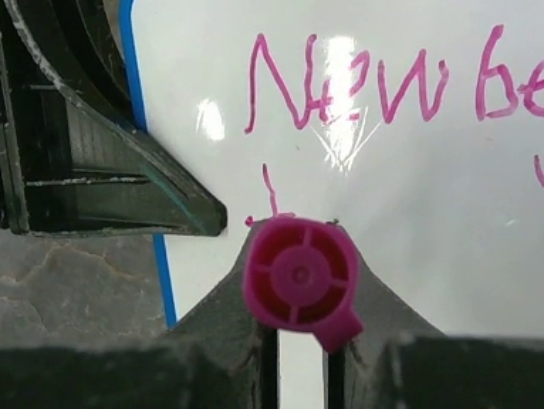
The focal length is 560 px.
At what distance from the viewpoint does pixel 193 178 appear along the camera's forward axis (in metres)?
0.235

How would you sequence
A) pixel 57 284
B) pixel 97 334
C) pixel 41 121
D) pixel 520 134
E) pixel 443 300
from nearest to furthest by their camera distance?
pixel 520 134, pixel 443 300, pixel 41 121, pixel 97 334, pixel 57 284

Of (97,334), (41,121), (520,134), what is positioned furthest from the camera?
(97,334)

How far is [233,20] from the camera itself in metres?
0.201

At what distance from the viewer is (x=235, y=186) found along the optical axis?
227 mm

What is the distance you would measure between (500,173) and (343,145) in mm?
54

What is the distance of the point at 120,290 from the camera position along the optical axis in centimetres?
36.3

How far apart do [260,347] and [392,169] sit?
0.407ft

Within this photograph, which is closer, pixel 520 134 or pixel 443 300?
pixel 520 134

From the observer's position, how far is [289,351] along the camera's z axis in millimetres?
243

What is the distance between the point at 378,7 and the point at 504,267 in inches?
3.76

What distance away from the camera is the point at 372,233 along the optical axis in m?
0.202

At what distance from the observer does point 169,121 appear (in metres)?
0.232

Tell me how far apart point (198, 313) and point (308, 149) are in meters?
0.120

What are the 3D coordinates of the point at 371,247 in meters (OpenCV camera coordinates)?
(0.037, 0.016, 0.205)

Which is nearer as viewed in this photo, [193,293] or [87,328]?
[193,293]

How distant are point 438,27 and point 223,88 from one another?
8.5cm

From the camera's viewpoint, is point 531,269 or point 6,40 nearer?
point 531,269

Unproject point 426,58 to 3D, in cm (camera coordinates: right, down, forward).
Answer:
(4.9, -4.6, 17.1)

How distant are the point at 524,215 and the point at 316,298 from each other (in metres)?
0.121

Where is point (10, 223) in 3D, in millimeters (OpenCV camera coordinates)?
(-108, 8, 237)

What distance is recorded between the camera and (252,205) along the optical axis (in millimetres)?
225

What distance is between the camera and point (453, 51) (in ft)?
0.546
